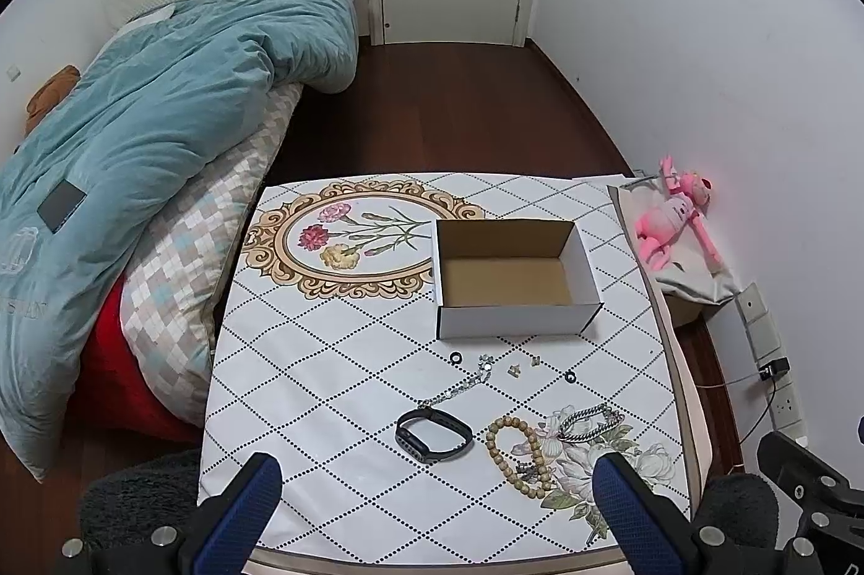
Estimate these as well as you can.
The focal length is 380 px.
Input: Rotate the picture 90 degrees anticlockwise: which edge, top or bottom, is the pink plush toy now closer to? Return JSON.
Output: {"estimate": "top"}
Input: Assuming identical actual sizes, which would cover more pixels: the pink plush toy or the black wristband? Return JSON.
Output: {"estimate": "the black wristband"}
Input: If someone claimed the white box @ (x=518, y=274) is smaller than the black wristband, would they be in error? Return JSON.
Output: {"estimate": "yes"}
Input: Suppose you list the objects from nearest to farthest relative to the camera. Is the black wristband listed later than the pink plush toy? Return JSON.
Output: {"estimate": "no"}
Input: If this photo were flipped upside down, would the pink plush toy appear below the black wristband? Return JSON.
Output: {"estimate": "yes"}
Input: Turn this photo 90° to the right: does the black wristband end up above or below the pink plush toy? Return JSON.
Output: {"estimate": "above"}
